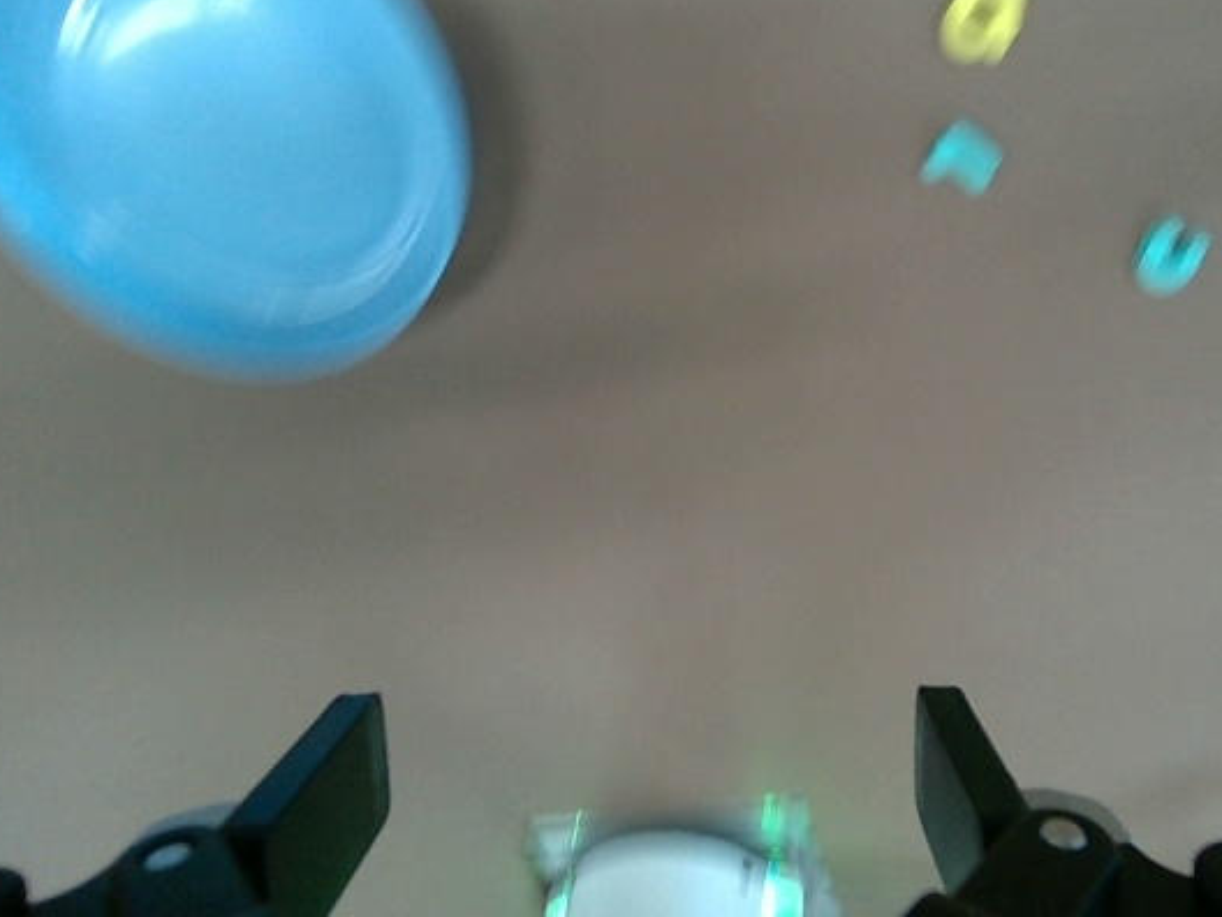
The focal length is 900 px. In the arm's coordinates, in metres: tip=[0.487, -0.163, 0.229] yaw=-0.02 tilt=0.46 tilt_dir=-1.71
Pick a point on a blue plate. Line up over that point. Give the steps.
Blue plate: pixel (221, 130)
Going straight down, the gripper lands at: (715, 219)
Offset right in the image ~ -0.196 m
Offset up in the image ~ 0.041 m
Image right, in the arm's axes = (cos(yaw), sin(yaw)) = (cos(-0.02), sin(-0.02)) = (1.000, -0.020)
Image up, in the arm's axes = (-sin(yaw), cos(yaw)) = (0.020, 1.000)
Move = offset right * image right + offset up * image up = -0.196 * (1.000, -0.020) + 0.041 * (0.020, 1.000) = (-0.195, 0.045) m
New position = tip + move = (0.487, -0.163) + (-0.195, 0.045) = (0.292, -0.118) m
Distance to move = sqrt((-0.195)**2 + 0.045**2) = 0.200 m
Lined up before the move (within 0.02 m)? 0.200 >= 0.02, so no
